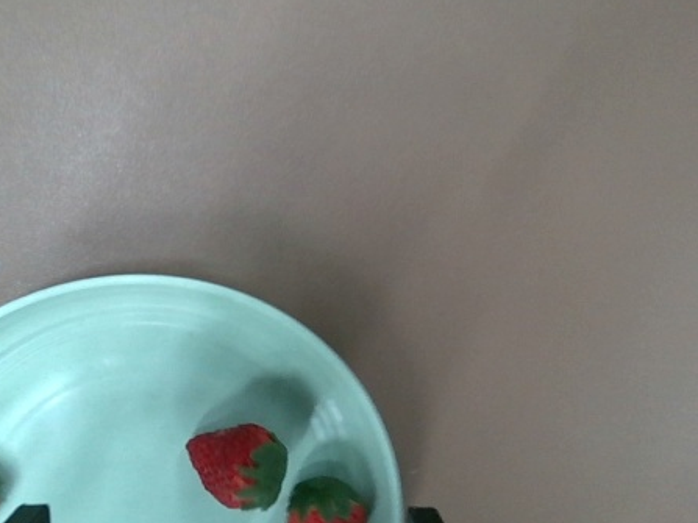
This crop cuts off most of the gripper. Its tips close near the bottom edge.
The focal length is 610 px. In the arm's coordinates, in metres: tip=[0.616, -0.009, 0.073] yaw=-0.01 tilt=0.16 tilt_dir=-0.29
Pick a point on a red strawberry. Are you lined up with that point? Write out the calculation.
Red strawberry: at (241, 462)
Where the gripper would land: (215, 438)
Gap right in the picture ≈ 0.008 m
Gap up in the picture ≈ -0.006 m
Picture right, in the arm's axes = (cos(yaw), sin(yaw)) = (cos(-0.01), sin(-0.01)) = (1.000, -0.010)
Picture up, in the arm's axes = (-sin(yaw), cos(yaw)) = (0.010, 1.000)
Move = gap right × picture right + gap up × picture up = 0.008 × (1.000, -0.010) + (-0.006) × (0.010, 1.000) = (0.008, -0.006) m
New position = tip + move = (0.616, -0.009) + (0.008, -0.006) = (0.624, -0.015) m
Length of the move = √(0.008² + (-0.006)²) = 0.010 m
Lined up (within 0.02 m)? 0.010 < 0.02, so yes
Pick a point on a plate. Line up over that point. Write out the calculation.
Plate: at (85, 384)
Where the gripper would land: (215, 438)
Gap right in the picture ≈ -0.048 m
Gap up in the picture ≈ 0.019 m
Picture right, in the arm's axes = (cos(yaw), sin(yaw)) = (cos(-0.01), sin(-0.01)) = (1.000, -0.010)
Picture up, in the arm's axes = (-sin(yaw), cos(yaw)) = (0.010, 1.000)
Move = gap right × picture right + gap up × picture up = -0.048 × (1.000, -0.010) + 0.019 × (0.010, 1.000) = (-0.048, 0.019) m
New position = tip + move = (0.616, -0.009) + (-0.048, 0.019) = (0.568, 0.010) m
Length of the move = √((-0.048)² + 0.019²) = 0.052 m
Lined up before moving (within 0.02 m)? 0.052 ≥ 0.02, so no
